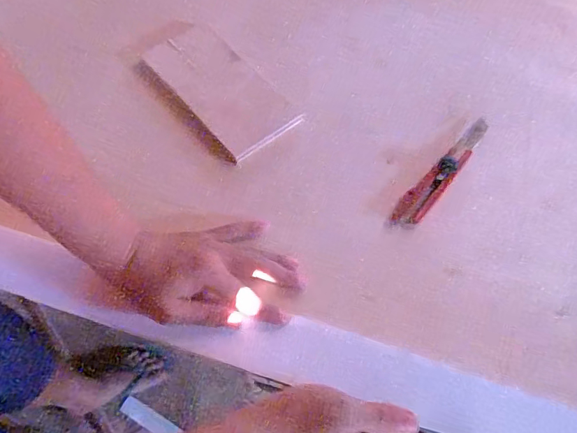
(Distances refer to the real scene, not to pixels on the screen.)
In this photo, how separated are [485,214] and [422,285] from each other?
11.7 cm

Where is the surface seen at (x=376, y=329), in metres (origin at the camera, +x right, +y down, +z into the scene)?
(0.086, 0.110, 0.435)

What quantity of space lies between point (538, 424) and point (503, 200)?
0.235 metres

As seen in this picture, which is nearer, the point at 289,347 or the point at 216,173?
the point at 289,347

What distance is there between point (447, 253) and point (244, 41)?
37.8cm

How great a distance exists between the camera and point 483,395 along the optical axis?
0.398 metres

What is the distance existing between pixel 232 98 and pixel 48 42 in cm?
21.8

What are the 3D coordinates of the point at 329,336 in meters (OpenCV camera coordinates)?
(0.038, 0.112, 0.415)

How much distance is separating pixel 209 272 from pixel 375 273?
172 millimetres

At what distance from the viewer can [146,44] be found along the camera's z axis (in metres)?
0.566

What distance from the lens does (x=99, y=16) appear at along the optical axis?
579mm

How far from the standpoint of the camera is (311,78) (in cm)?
57.2

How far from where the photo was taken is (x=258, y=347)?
41.2 centimetres

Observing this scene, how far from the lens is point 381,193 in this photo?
50.6cm

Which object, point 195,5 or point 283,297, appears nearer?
point 283,297

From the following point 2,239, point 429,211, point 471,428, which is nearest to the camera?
point 471,428

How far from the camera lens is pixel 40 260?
427 millimetres

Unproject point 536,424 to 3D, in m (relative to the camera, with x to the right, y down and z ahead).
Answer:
(0.215, 0.180, 0.387)

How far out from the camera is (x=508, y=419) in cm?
39.1

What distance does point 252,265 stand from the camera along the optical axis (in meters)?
0.433

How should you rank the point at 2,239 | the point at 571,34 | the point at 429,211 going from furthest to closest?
the point at 571,34 > the point at 429,211 > the point at 2,239

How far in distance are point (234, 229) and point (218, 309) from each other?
0.300 ft

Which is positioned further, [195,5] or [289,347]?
[195,5]
